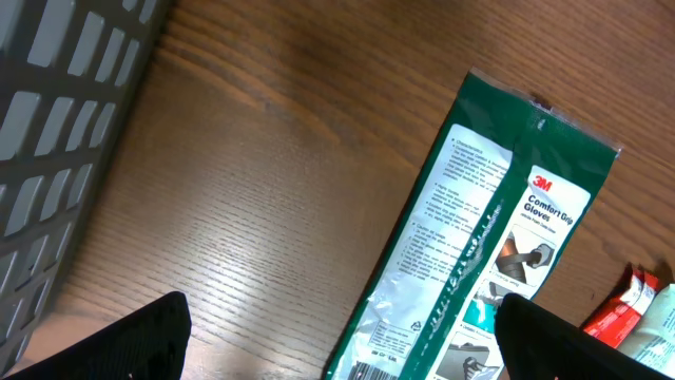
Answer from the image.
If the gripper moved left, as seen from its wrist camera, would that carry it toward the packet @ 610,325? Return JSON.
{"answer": "no"}
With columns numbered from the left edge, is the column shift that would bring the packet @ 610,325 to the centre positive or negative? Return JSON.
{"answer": "negative"}
